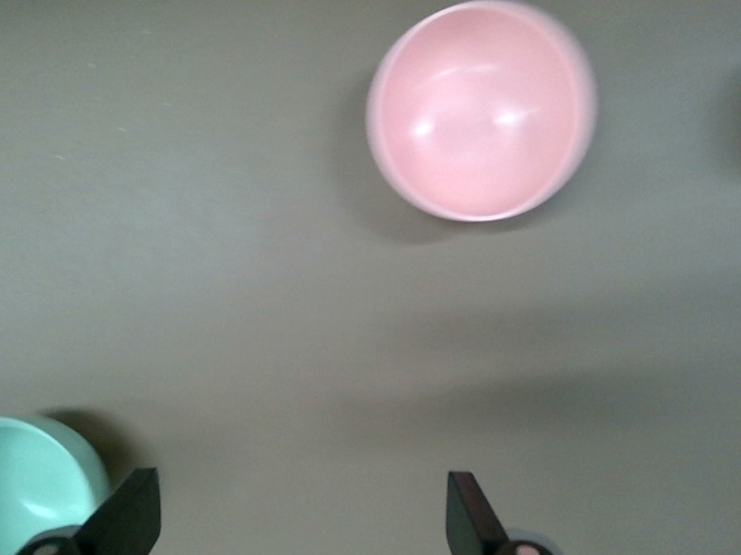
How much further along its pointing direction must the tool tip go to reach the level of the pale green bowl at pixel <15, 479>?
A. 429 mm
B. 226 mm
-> B. 226 mm
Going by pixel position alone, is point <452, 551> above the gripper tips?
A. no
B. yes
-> A. no
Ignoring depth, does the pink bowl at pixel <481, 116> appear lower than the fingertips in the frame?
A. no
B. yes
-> A. no
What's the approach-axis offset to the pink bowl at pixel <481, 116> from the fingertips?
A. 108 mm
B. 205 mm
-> B. 205 mm
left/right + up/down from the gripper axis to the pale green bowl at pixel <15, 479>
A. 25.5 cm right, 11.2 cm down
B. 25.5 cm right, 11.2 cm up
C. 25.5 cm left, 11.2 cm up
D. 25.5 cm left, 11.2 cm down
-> D. 25.5 cm left, 11.2 cm down
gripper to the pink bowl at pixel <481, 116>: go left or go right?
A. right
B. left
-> A. right
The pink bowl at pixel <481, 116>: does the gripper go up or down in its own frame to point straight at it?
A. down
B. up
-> B. up
